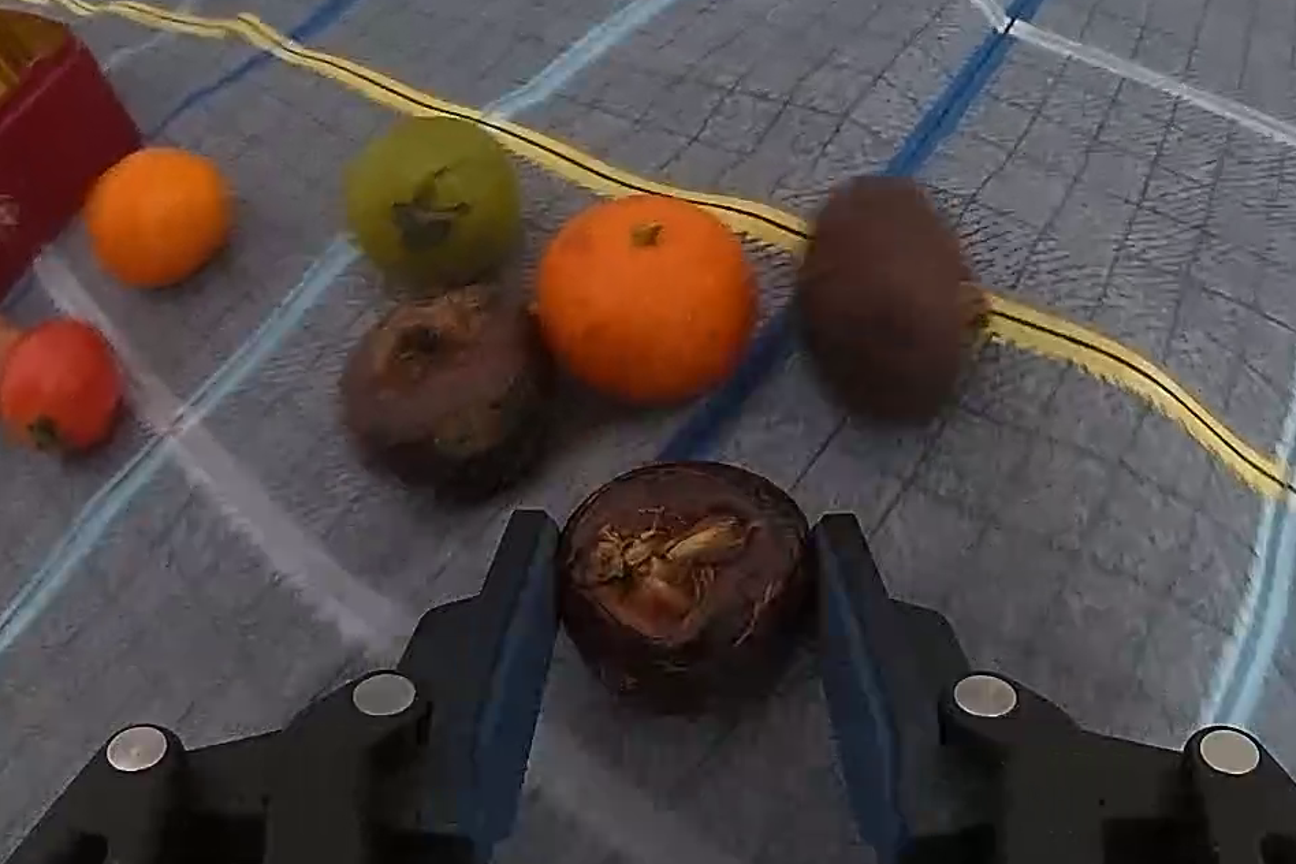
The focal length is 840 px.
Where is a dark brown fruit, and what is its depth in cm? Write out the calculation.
Pixel: (882, 313)
Endpoints: (797, 271), (980, 326)
Size in the image = sqrt((980 - 797)^2 + (326 - 271)^2) = 191 px
Real size ≈ 3.1 cm
Distance = focal length * real size / size in the image = 840 * 3.1 / 191 = 13.6 cm
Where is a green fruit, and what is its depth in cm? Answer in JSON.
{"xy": [434, 200], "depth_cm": 15.9}
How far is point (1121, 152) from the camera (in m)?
0.18
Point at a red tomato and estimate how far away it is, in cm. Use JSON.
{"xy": [58, 384], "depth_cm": 15.0}
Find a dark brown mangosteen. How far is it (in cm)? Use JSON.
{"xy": [684, 600], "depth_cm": 9.9}
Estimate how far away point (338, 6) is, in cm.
27.0
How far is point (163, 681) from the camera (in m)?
0.13
